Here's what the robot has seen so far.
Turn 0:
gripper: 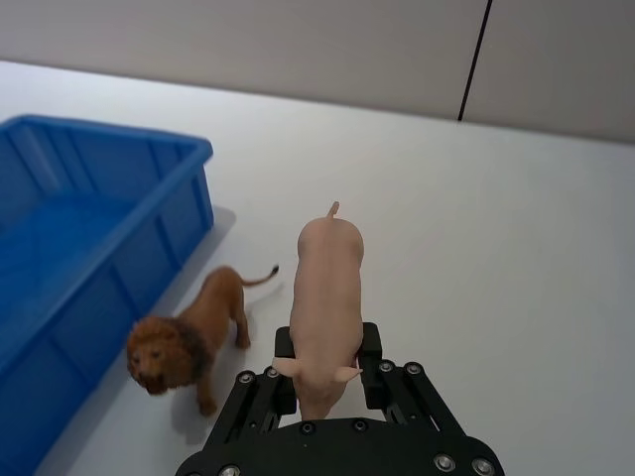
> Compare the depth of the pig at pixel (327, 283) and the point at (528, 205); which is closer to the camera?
the pig at pixel (327, 283)
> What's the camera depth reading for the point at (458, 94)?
44.1 centimetres
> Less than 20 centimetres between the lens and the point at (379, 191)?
no
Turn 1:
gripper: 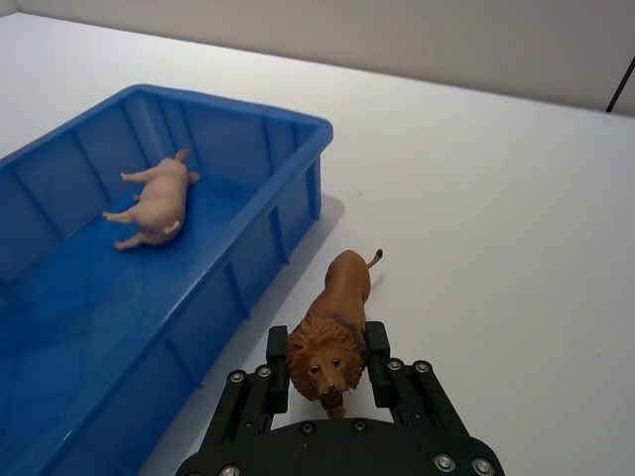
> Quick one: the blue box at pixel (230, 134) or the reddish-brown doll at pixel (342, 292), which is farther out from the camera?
the blue box
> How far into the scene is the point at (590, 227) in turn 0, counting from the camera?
31.0 centimetres
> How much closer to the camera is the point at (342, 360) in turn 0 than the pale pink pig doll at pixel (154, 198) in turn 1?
11.9 centimetres
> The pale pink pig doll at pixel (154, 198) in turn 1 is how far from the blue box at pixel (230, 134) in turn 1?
7.3 centimetres
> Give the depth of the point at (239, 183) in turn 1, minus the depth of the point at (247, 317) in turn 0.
6.6 centimetres
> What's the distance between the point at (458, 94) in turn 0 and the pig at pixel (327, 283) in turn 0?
36.9 centimetres
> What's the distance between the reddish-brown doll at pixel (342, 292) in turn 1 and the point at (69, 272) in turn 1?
19.8 centimetres
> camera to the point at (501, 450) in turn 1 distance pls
17.8 centimetres
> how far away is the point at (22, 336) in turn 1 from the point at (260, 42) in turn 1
44.9 centimetres
